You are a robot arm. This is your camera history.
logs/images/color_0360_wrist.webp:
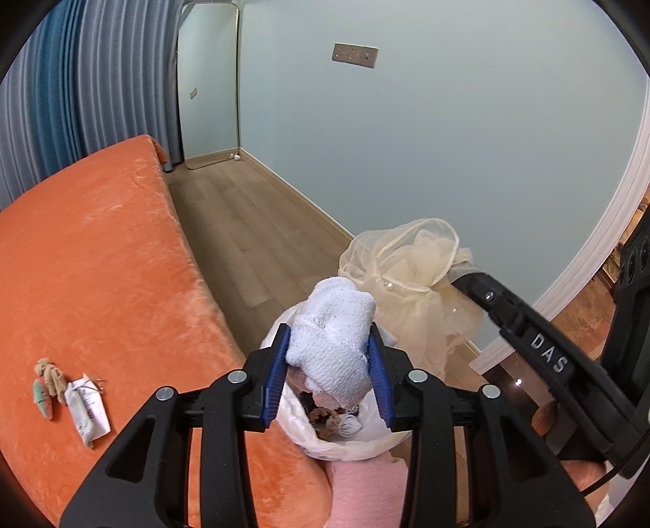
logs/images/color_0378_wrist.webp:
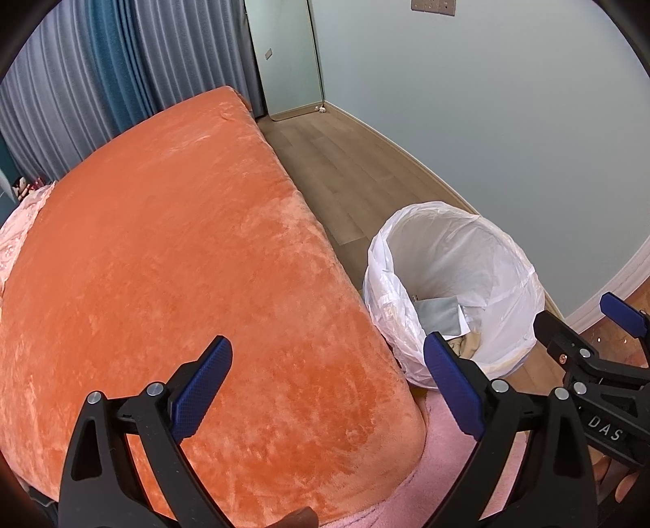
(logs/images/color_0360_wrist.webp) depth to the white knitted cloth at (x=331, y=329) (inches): 4.0
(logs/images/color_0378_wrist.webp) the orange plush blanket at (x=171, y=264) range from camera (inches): 13.9
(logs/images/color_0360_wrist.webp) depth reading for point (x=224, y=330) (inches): 15.7
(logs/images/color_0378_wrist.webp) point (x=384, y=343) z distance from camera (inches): 10.8
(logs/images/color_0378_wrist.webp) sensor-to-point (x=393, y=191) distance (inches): 45.2
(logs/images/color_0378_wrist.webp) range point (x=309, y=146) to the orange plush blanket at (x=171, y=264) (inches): 52.5
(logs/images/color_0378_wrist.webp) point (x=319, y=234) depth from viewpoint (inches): 15.2
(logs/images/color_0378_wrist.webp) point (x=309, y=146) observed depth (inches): 57.1
